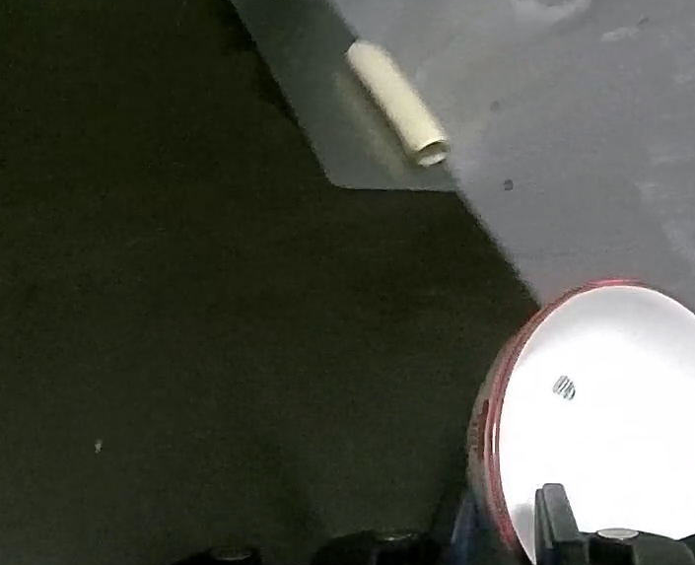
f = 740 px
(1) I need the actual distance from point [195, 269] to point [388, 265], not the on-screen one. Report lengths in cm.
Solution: 9.3cm
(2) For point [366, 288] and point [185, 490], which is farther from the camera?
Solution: Point [366, 288]
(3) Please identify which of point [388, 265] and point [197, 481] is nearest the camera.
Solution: Point [197, 481]
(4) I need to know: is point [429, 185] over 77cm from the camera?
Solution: No
